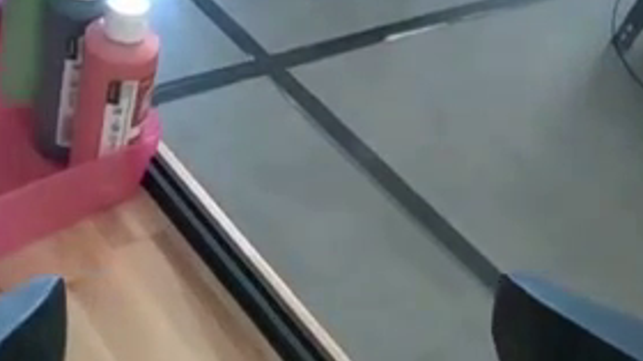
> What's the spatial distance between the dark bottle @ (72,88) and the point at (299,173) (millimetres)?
1415 millimetres
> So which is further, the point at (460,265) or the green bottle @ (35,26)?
The point at (460,265)
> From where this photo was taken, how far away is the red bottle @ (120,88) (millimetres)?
465 millimetres
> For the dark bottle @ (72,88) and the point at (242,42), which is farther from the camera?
The point at (242,42)
